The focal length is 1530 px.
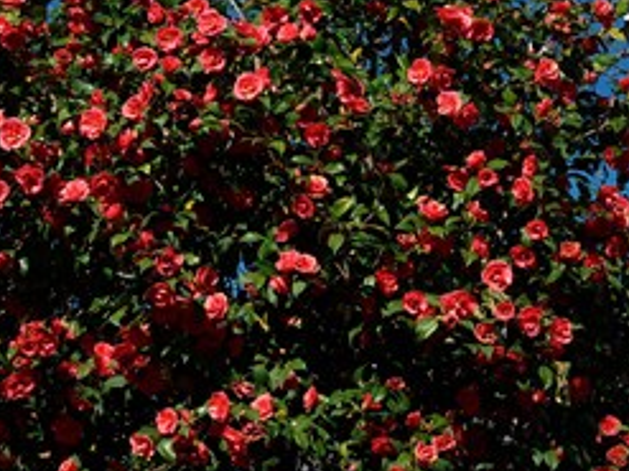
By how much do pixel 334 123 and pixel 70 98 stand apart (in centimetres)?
124

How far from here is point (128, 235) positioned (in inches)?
256

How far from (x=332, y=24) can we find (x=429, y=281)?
1.56 metres

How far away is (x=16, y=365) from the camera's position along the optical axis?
6.61 metres

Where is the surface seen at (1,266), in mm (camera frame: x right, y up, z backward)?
(-1394, -135, -7035)

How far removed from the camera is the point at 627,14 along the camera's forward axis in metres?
7.81

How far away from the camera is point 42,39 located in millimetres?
7487

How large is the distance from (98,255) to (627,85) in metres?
2.68

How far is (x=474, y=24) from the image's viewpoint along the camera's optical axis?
686 cm

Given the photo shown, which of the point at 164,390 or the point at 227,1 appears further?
the point at 227,1

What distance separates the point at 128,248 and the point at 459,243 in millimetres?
1405

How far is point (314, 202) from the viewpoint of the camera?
256 inches

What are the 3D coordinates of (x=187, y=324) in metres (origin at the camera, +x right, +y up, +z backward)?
(-0.52, -0.37, -6.46)

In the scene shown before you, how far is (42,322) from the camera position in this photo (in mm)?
6897

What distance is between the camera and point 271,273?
6449 mm

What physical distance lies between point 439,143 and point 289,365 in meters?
1.24

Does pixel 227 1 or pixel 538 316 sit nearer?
pixel 538 316

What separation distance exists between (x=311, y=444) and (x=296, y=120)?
1.40m

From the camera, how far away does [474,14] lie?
7.08 meters

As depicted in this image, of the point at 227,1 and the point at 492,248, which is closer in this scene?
the point at 492,248

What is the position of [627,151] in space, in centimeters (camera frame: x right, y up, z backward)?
(151, 41, -730)
